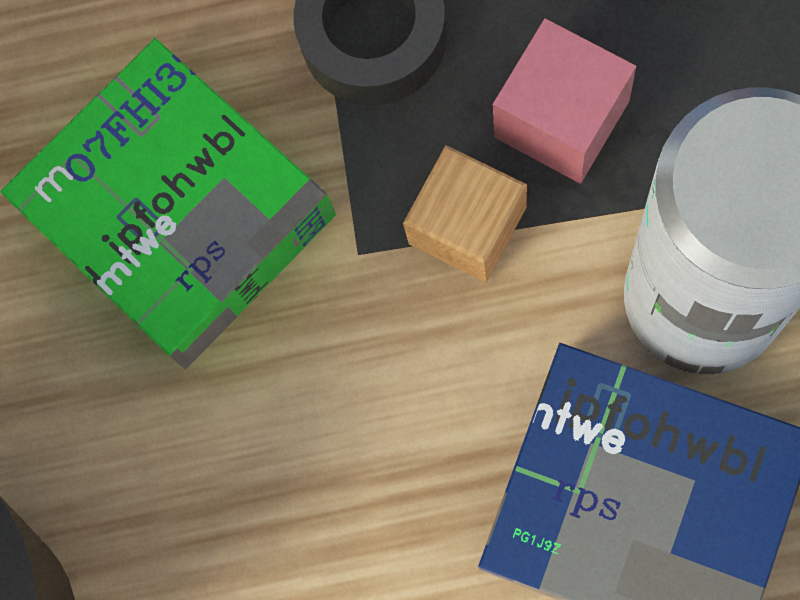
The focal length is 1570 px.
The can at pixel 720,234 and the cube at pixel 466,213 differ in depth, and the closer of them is the can.
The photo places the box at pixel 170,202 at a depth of 51.6 cm.
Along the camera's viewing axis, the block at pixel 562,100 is 50.5 cm out.
